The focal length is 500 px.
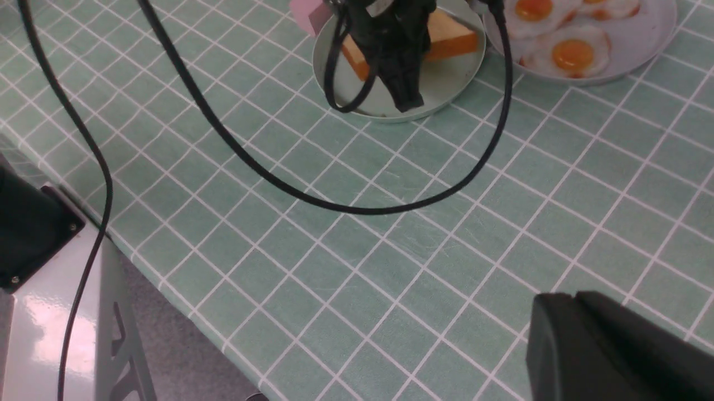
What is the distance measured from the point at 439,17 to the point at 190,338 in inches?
43.28

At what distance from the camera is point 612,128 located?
0.477 meters

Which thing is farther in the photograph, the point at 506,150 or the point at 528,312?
the point at 506,150

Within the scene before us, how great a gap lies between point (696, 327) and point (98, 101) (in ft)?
2.223

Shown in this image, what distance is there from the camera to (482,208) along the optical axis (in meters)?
0.468

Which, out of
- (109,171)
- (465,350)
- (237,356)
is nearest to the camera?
(465,350)

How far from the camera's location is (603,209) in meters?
0.444

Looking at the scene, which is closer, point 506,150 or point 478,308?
point 478,308

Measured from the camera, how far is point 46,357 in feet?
1.605

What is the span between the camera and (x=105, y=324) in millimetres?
518

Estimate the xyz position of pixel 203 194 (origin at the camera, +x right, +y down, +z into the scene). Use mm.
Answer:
(-175, -17, 540)

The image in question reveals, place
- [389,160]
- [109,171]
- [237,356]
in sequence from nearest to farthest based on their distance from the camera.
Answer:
[237,356], [389,160], [109,171]

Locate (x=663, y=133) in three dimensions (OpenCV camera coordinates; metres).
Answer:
(0.269, -0.069, 0.463)

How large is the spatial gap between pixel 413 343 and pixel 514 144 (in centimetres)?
21.5

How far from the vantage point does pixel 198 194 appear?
541mm

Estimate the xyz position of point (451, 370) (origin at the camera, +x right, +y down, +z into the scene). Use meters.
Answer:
(0.067, 0.130, 0.409)

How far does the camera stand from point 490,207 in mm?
466

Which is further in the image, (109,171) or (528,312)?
(109,171)

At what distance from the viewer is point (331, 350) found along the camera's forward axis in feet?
1.433

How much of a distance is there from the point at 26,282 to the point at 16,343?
65 millimetres

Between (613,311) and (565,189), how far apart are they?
15.18 inches

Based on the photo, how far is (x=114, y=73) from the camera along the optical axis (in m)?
0.655

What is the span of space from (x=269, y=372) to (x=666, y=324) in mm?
323
